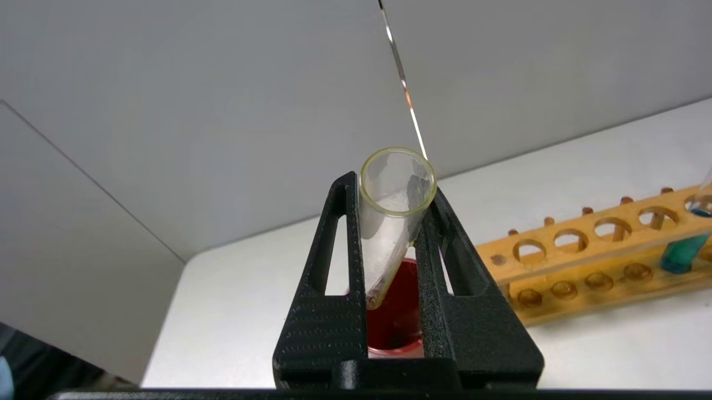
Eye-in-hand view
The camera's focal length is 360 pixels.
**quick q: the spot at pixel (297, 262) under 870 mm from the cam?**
yes

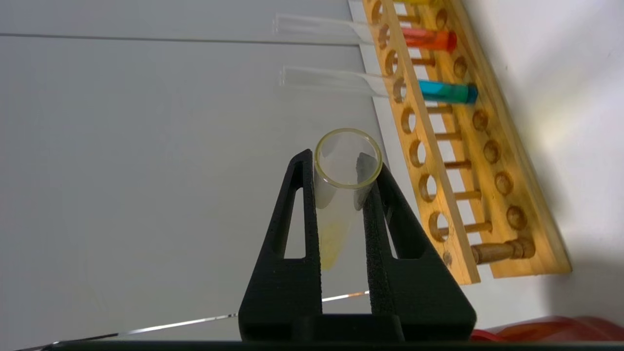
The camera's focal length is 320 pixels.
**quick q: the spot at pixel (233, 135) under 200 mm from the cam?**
no

